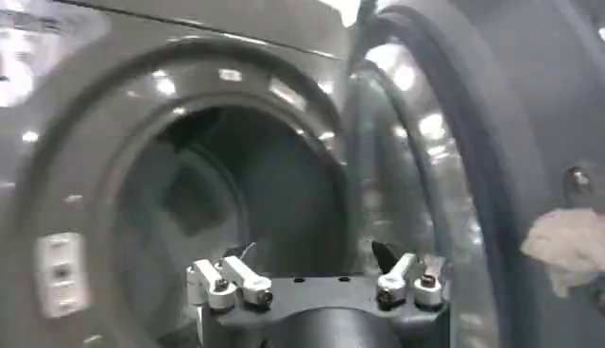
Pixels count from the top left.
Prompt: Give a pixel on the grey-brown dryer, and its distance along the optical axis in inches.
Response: (105,133), 14.4 inches

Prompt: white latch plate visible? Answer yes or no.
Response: yes

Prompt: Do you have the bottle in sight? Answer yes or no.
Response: no

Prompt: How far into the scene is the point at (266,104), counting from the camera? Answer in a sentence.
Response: The point at (266,104) is at a depth of 20.4 inches.

